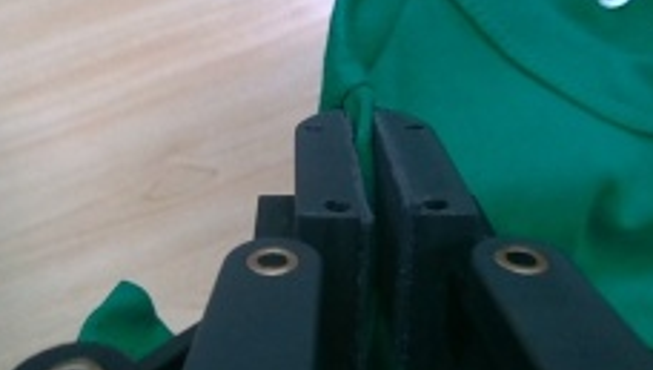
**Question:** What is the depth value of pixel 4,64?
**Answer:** about 29.5 cm

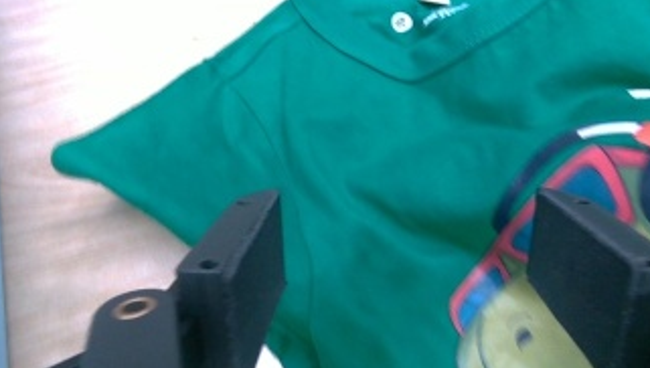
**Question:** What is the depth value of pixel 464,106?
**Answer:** about 18.4 cm

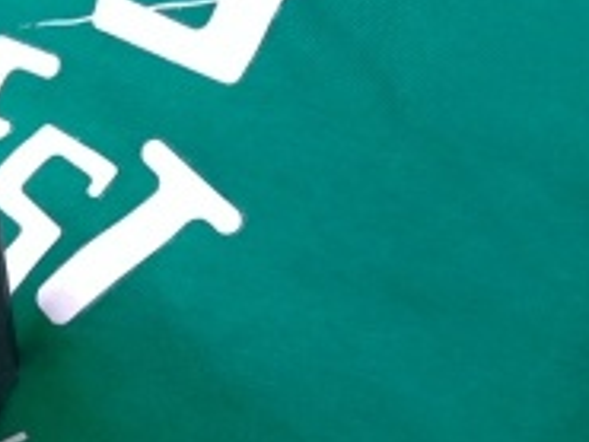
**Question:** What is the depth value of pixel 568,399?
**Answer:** about 10.9 cm

